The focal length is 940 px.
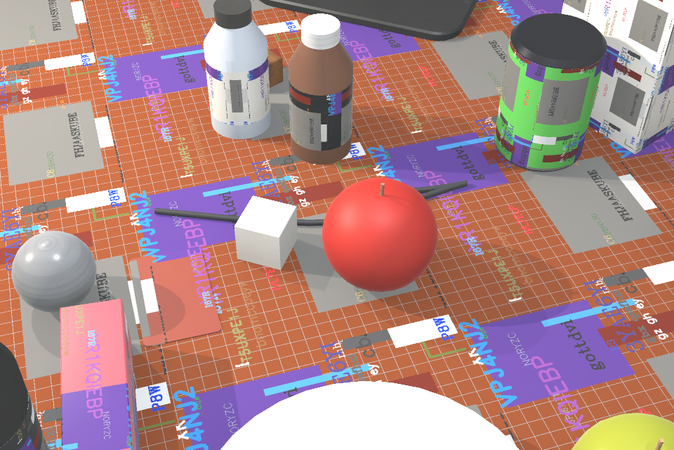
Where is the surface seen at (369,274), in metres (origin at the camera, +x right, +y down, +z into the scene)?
(0.022, 0.034, 0.642)

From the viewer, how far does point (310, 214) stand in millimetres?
742

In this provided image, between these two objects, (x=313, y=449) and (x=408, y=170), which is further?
(x=408, y=170)

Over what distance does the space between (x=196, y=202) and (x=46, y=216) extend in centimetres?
11.6

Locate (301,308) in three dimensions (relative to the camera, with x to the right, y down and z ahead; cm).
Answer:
(-2.5, 5.9, 67.2)

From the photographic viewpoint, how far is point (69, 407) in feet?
1.81

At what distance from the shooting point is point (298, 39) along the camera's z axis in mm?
919

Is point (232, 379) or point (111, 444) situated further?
point (232, 379)

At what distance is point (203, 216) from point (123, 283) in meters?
0.09

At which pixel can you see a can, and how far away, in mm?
(548,91), 719 mm

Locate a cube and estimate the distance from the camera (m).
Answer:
[266,232], 0.677 m

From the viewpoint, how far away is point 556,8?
0.96m

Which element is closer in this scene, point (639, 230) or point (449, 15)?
point (639, 230)

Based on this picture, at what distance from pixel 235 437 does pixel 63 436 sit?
0.326ft

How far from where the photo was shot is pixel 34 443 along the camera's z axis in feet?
1.58

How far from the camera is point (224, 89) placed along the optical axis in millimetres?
773

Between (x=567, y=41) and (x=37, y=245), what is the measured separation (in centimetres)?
41.8

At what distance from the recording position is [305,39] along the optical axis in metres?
0.72

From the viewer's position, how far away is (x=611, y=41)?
2.498 ft
